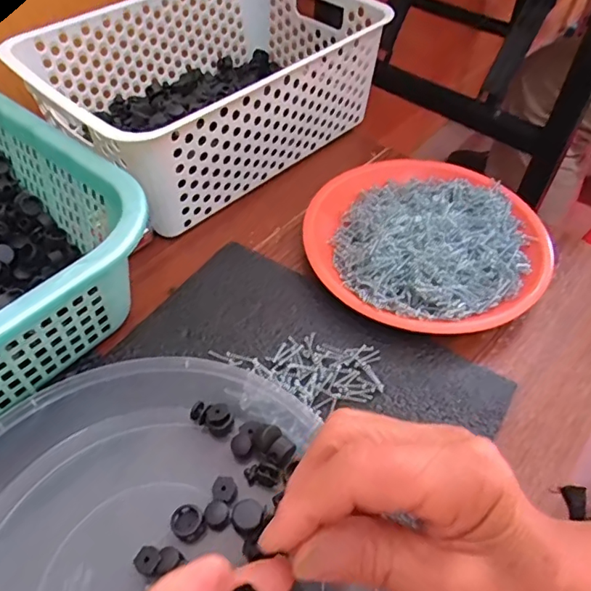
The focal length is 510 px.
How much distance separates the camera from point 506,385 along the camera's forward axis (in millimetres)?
340

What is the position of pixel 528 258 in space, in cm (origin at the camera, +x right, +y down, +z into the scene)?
(18.3, -2.9, 39.7)

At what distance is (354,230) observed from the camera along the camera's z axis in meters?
0.425

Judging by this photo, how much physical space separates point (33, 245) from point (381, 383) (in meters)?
0.284

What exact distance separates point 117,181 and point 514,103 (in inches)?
23.73

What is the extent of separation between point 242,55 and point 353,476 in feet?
1.803

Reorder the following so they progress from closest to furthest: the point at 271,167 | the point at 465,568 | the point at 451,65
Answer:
the point at 465,568, the point at 271,167, the point at 451,65

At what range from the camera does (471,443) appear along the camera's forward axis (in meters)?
0.176

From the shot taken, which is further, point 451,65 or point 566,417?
point 451,65

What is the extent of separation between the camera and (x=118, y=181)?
1.090ft

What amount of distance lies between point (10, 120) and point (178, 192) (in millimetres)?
132

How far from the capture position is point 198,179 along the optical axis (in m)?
0.413

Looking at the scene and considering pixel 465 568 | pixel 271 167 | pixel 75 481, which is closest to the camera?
pixel 465 568

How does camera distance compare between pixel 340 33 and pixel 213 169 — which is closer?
pixel 213 169

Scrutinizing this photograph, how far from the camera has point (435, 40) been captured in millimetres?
1191

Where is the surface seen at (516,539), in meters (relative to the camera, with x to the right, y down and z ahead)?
(0.073, 0.080, 0.165)

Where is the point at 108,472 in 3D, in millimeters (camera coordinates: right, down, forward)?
(-110, 104, 303)

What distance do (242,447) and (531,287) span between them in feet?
0.787

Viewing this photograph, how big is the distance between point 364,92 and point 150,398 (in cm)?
36.5

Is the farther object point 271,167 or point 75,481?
point 271,167

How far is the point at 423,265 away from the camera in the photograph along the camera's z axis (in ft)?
1.229

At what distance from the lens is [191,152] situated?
0.387 m

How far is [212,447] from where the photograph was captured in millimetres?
320
